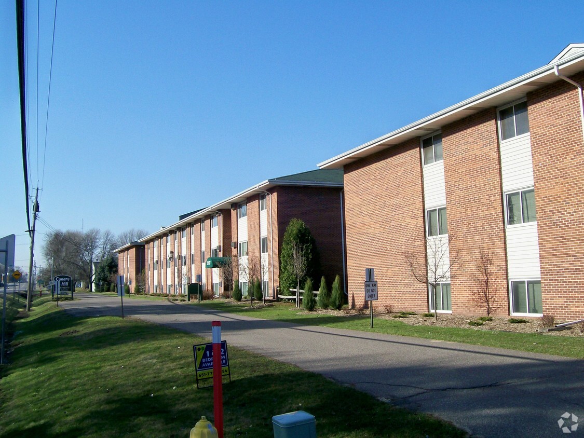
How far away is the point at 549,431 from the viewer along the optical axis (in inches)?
226

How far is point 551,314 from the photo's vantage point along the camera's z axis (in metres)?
15.3

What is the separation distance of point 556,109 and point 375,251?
10.4m

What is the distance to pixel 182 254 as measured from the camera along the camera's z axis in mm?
56406

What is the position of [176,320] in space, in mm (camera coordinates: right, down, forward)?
(-5001, 4404, 22609)

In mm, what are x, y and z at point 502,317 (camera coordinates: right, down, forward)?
(6910, 3233, 17125)

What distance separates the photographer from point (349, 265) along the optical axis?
2594 cm

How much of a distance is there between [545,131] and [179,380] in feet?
42.2

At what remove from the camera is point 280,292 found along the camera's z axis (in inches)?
1286

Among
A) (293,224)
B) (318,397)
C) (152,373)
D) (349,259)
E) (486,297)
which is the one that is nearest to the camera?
(318,397)

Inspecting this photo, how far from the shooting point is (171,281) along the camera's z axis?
61344 millimetres

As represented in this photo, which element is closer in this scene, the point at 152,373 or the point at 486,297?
the point at 152,373

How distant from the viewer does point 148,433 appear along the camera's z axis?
24.3 ft

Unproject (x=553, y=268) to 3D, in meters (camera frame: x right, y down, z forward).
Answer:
(7.75, 1.47, 15.47)

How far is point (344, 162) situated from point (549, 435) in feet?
67.4

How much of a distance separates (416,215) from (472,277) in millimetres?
3767

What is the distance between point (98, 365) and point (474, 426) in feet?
32.5

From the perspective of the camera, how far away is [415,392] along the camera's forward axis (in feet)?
25.2

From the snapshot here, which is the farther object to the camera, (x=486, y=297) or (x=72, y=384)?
(x=486, y=297)

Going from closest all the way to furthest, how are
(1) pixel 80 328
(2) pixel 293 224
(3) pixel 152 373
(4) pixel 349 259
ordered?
(3) pixel 152 373
(1) pixel 80 328
(4) pixel 349 259
(2) pixel 293 224

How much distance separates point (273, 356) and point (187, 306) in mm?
23593

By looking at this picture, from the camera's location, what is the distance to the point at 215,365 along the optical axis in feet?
16.5
